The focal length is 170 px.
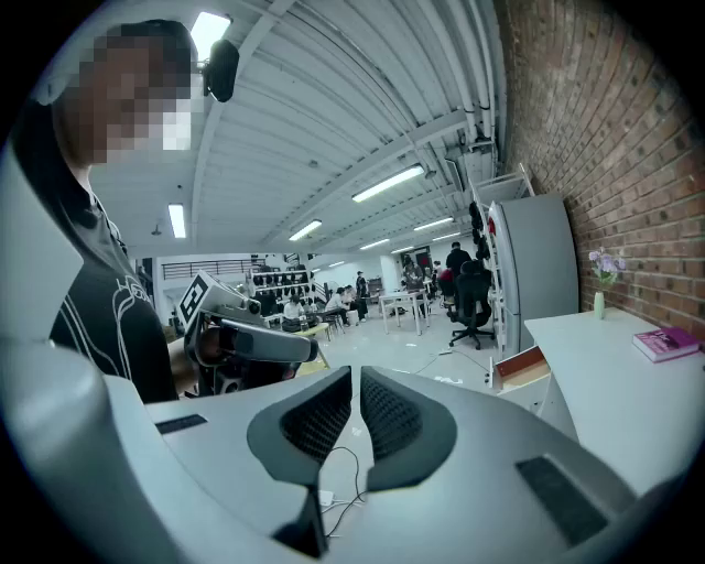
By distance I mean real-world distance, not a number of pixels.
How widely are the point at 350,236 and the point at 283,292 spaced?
247.3cm

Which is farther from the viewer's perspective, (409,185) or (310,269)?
(310,269)

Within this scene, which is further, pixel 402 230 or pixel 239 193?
pixel 402 230

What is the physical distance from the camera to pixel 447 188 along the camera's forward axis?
315.7cm

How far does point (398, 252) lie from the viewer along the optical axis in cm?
492.1

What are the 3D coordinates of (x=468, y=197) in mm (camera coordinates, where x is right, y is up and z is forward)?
(3109, 2355, 3670)

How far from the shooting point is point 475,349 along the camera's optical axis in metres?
1.837

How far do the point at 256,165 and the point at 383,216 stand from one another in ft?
10.450

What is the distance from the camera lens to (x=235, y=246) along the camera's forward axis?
3.936m

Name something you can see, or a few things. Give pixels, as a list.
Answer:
- drawer [520, 365]

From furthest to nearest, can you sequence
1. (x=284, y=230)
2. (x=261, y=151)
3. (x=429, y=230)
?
(x=429, y=230) > (x=284, y=230) > (x=261, y=151)

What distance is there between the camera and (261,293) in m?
3.981

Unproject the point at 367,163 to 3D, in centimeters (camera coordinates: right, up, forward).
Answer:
(20.2, 179.4, 213.9)

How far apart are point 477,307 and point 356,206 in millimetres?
3165

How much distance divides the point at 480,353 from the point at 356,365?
1.676m

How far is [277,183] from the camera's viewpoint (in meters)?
2.357

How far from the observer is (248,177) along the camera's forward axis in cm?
204.3

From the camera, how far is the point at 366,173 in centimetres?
226.9
